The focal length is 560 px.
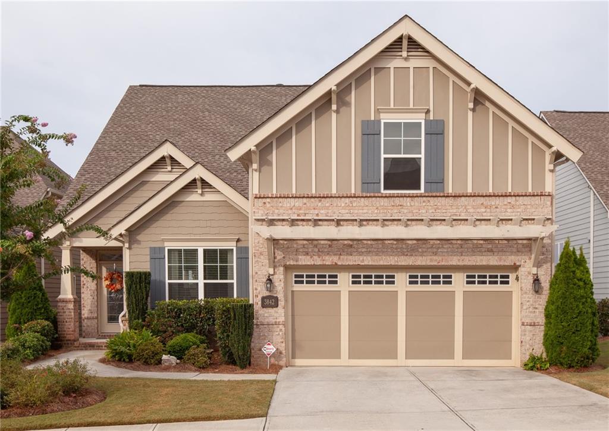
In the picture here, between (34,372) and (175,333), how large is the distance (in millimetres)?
4620

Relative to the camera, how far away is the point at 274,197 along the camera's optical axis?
13.2 m

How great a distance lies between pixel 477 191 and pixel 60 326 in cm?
1175

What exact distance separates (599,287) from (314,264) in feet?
40.8

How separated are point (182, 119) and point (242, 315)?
1001cm

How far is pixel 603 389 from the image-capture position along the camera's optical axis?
34.2 feet

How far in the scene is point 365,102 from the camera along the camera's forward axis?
13.2m

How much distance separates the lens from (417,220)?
1298 centimetres

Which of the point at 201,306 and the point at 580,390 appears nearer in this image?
the point at 580,390

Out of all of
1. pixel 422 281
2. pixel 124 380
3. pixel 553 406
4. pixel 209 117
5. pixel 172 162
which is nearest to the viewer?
pixel 553 406

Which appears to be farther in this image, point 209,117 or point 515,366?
point 209,117

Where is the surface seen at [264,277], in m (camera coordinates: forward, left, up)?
(13.27, 0.94, -1.48)

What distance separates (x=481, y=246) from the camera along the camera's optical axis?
13117mm

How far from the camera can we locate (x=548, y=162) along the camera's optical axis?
13.0 metres

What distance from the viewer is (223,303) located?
1416 cm

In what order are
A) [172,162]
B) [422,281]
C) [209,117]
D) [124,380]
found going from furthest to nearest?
[209,117]
[172,162]
[422,281]
[124,380]

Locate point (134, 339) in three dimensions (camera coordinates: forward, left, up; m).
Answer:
(13.42, 4.08, -2.98)

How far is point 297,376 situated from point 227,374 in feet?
5.22

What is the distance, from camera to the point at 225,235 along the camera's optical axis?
50.2 ft

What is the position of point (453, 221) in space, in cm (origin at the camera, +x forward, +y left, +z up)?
(1296, -346, -13)

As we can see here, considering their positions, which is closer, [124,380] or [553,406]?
[553,406]

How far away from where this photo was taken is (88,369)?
1245cm

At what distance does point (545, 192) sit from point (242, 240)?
7.74 m
